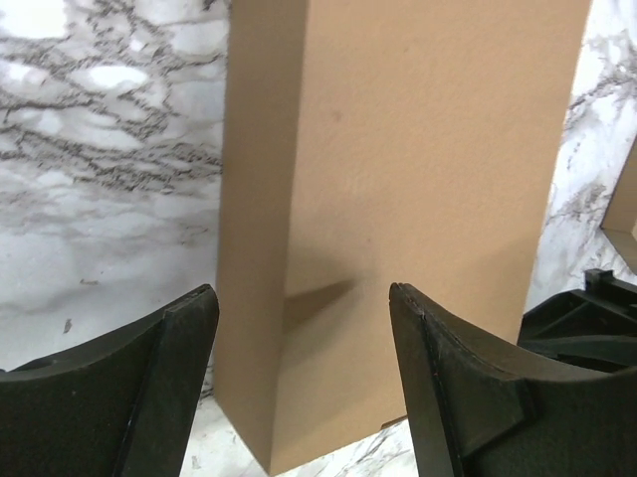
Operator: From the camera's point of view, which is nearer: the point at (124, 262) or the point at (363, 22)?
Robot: point at (363, 22)
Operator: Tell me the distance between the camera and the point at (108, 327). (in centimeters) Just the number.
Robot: 17
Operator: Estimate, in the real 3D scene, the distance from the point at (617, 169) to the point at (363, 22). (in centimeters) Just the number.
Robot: 47
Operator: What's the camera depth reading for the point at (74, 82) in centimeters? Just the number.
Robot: 14
